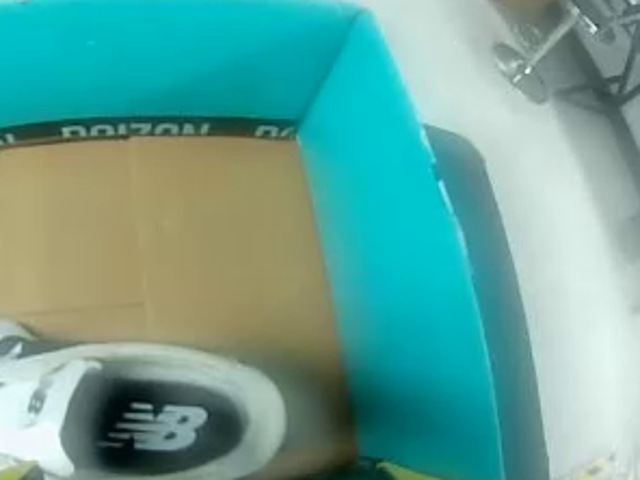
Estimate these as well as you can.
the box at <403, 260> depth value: 26.3 cm
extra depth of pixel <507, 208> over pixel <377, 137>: 136.3 cm
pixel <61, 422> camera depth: 14.5 cm
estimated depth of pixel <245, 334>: 31.3 cm
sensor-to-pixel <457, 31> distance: 200.4 cm
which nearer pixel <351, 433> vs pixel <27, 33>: pixel <27, 33>
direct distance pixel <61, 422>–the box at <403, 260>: 19.7 cm
